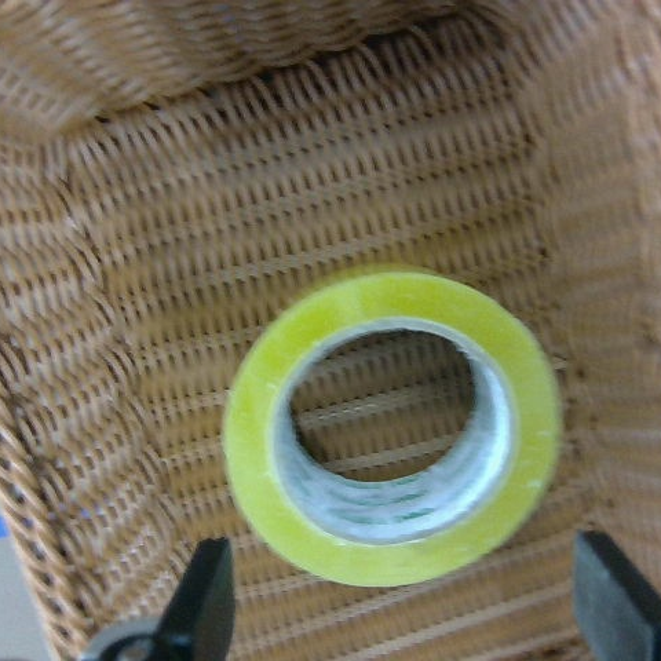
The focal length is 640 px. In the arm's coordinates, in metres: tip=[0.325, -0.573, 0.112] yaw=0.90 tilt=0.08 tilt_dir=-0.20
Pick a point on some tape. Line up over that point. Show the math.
Tape: at (411, 529)
Going straight down, the gripper lands at: (370, 430)
Error right in the picture ≈ 0.011 m
Error up in the picture ≈ -0.020 m
Picture right, in the arm's axes = (cos(yaw), sin(yaw)) = (cos(0.90), sin(0.90)) = (0.622, 0.783)
Picture up, in the arm's axes = (-sin(yaw), cos(yaw)) = (-0.783, 0.622)
Move = error right · picture right + error up · picture up = 0.011 · (0.622, 0.783) + (-0.020) · (-0.783, 0.622) = (0.023, -0.004) m
New position = tip + move = (0.325, -0.573) + (0.023, -0.004) = (0.348, -0.577) m
Length of the move = √(0.023² + (-0.004)²) = 0.023 m
Lined up to begin with (within 0.02 m)? 0.023 ≥ 0.02, so no
